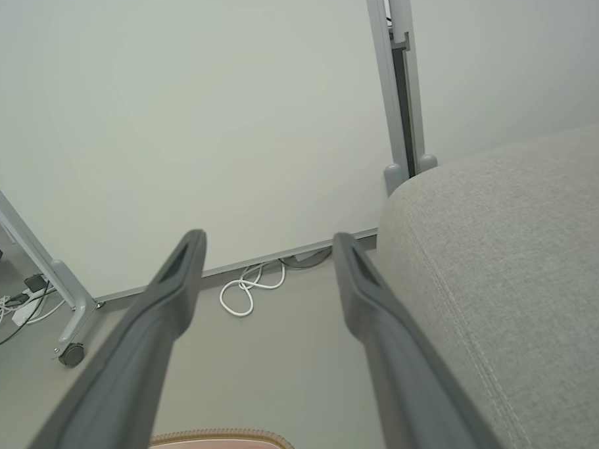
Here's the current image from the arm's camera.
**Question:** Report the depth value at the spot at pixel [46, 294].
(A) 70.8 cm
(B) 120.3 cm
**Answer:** B

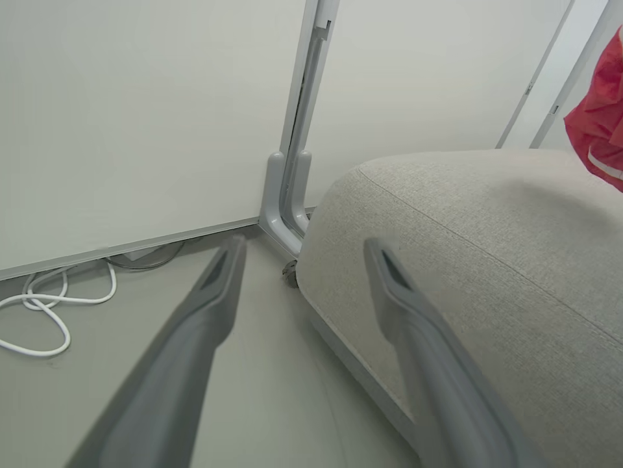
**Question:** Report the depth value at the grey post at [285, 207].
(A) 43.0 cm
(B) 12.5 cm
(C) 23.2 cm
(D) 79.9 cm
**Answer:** D

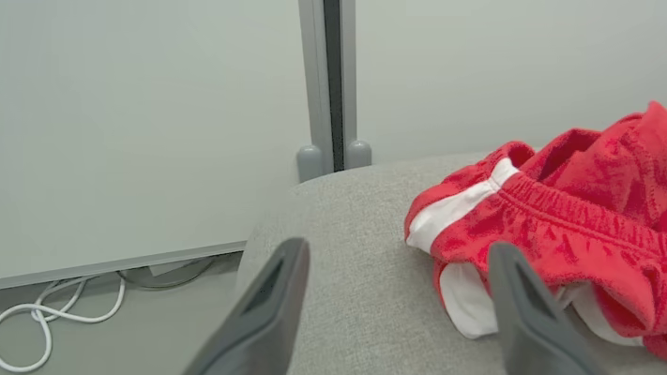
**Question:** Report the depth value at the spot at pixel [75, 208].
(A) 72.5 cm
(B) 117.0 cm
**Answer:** A

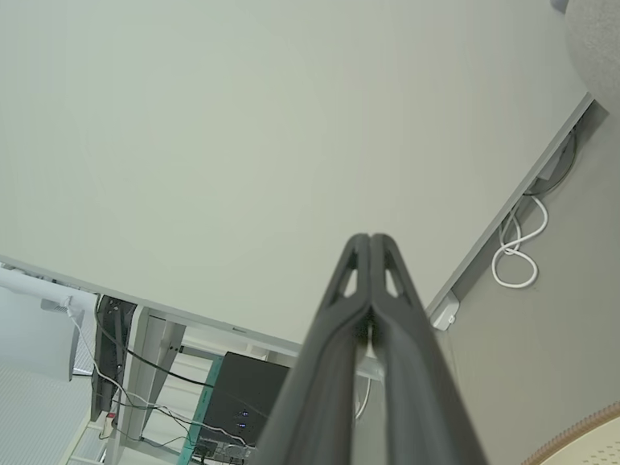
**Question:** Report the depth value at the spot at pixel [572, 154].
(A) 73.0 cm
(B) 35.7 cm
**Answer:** A

